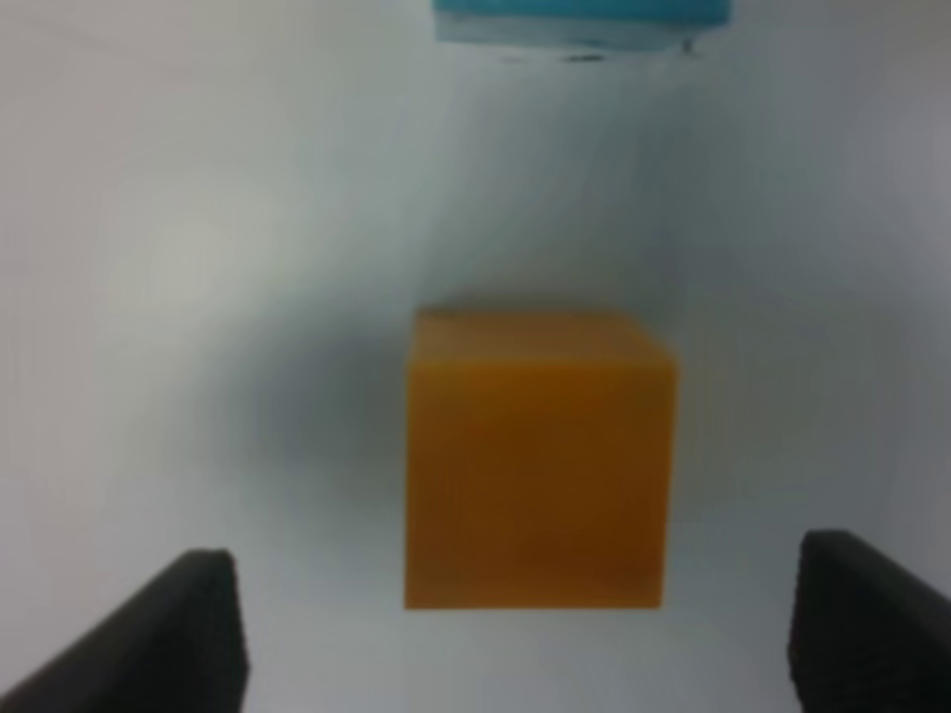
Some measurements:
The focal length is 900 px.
Question for the scene: gripper goes 0.03 m ahead in its facing direction — is the orange block still beyond it? Return a boolean.
Answer: false
left/right + up/down from the gripper's centerline to the orange block
Answer in a sentence.
Answer: Getting the TCP in line with the orange block takes 0.007 m right and 0.016 m up.
